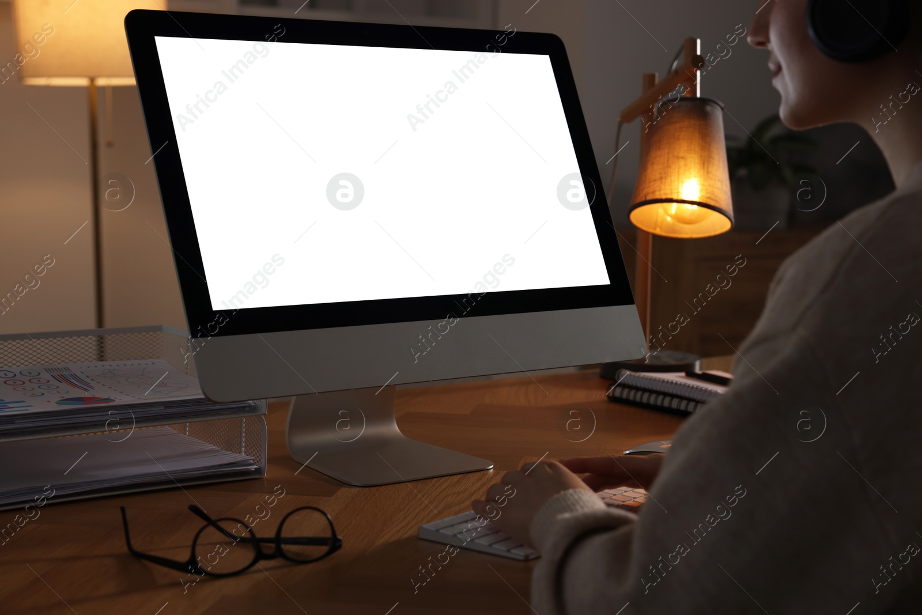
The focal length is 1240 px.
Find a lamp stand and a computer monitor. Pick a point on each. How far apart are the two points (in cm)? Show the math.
Lamp stand: at (646, 260), depth ~ 174.3 cm
Computer monitor: at (376, 221), depth ~ 117.7 cm
Offset in the image plane ~ 34.1 cm
Depth offset = 174.3 - 117.7 = 56.6 cm
Straight-line distance = sqrt(offset in the image plane**2 + depth offset**2) = sqrt(34.1**2 + 56.6**2) = 66.1 cm
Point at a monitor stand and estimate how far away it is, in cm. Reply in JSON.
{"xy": [364, 441], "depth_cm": 126.6}
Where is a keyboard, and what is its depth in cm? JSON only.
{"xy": [500, 540], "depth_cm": 100.2}
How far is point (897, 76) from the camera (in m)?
0.901
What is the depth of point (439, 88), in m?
1.238
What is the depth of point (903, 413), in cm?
78.4
